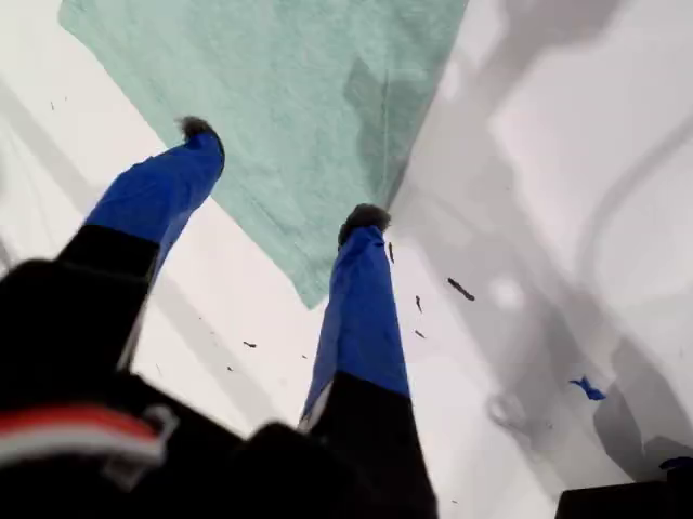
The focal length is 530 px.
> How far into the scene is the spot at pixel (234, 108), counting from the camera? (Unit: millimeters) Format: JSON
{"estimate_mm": 292}
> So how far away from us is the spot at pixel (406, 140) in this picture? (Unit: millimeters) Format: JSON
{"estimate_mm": 249}
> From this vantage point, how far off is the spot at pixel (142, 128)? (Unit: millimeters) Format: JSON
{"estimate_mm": 338}
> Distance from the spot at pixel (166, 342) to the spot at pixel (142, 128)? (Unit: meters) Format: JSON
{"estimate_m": 0.153}
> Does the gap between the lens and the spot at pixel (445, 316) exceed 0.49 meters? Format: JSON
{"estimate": false}
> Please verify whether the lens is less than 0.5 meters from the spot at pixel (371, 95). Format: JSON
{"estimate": true}
